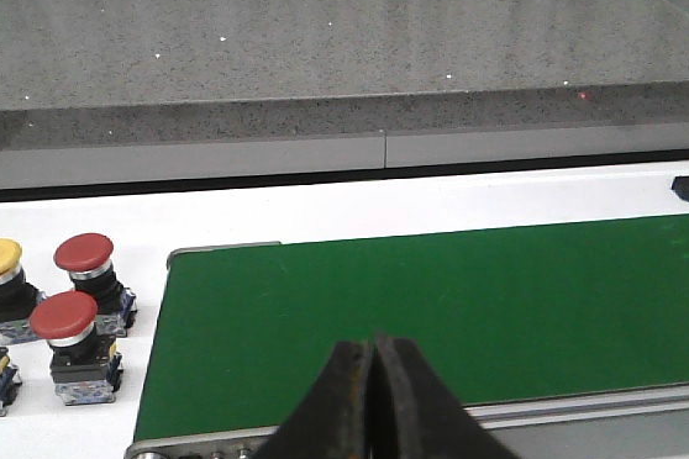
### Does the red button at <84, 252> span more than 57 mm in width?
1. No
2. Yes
1.

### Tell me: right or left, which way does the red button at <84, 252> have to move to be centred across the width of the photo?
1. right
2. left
1.

